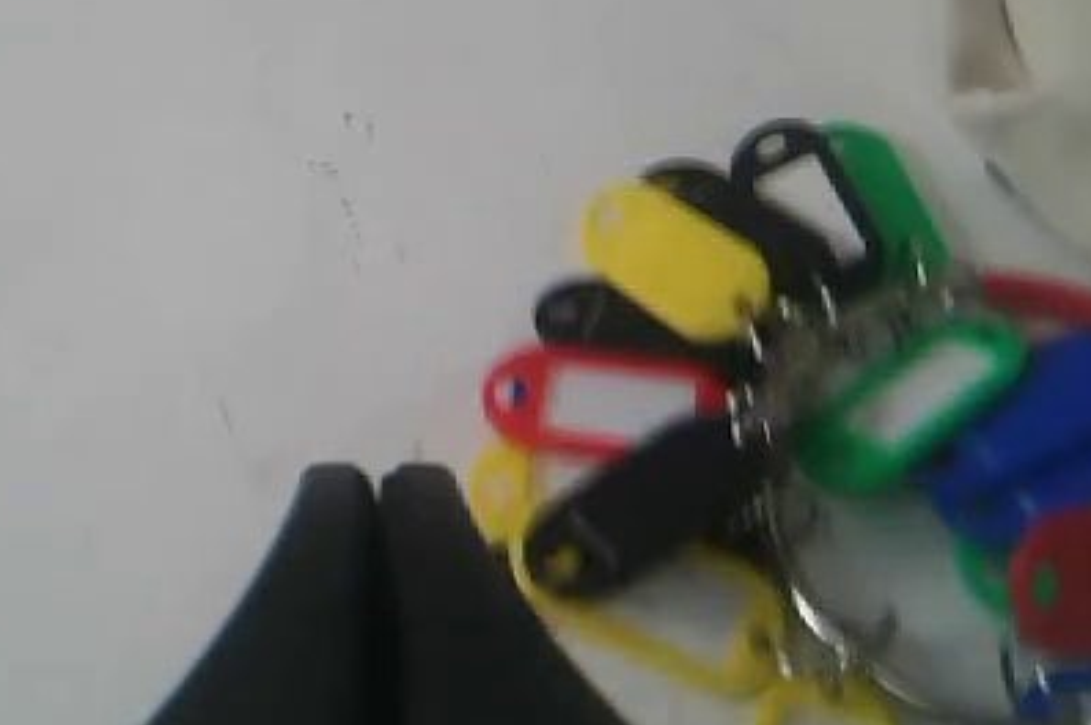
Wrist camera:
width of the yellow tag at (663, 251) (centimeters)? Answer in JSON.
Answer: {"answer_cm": 2.3}
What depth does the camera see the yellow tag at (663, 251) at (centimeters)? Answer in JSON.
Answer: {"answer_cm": 27.3}
